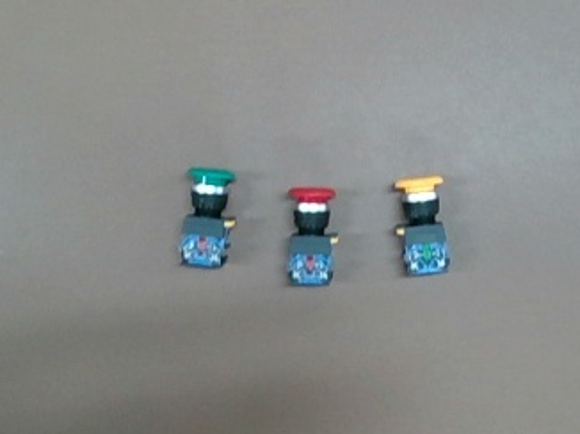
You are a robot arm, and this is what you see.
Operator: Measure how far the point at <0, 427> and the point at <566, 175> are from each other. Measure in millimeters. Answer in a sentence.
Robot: The vector from the point at <0, 427> to the point at <566, 175> has a length of 525 mm.
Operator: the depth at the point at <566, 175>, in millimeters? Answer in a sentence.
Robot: The point at <566, 175> appears at a camera distance of 554 mm.
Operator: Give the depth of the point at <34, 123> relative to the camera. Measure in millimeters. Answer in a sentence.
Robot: The point at <34, 123> lies at roughly 596 mm from the camera.
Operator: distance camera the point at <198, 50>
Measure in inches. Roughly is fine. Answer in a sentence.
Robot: Measured from the camera, the point at <198, 50> is 23 in away.
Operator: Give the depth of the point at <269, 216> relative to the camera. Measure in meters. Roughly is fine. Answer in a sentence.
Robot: From the lens, the point at <269, 216> is about 0.58 m away.
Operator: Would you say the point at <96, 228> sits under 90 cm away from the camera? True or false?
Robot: true
